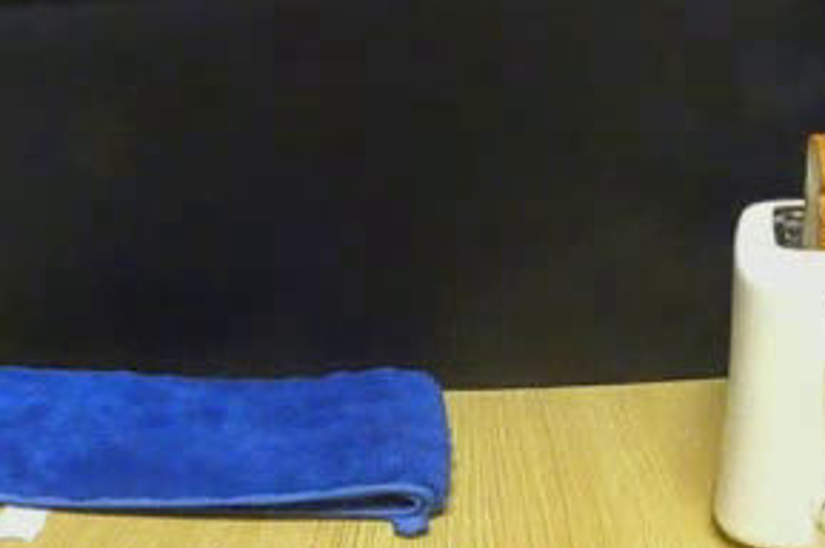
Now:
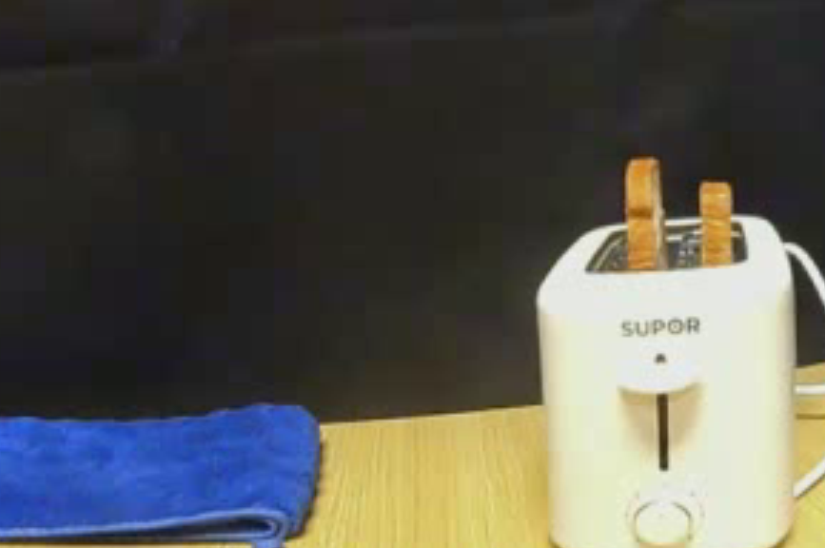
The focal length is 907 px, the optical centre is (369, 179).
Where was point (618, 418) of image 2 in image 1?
[817, 400]
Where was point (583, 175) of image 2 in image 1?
[745, 148]
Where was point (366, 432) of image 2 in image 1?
[495, 404]
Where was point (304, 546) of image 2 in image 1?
[447, 526]
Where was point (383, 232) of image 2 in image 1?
[536, 194]
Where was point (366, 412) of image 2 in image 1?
[493, 382]
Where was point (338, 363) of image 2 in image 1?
[456, 329]
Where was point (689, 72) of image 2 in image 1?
out of view
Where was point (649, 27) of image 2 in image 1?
out of view
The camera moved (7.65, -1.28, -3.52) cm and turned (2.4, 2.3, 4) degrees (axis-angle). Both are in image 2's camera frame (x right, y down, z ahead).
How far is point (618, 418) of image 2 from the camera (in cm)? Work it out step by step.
Same point in image 1: (817, 400)
Lens distortion: too large to triangulate
Depth ≈ 38.8 cm
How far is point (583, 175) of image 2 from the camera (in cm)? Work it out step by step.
Same point in image 1: (745, 148)
Lens distortion: too large to triangulate
Depth ≈ 59.4 cm
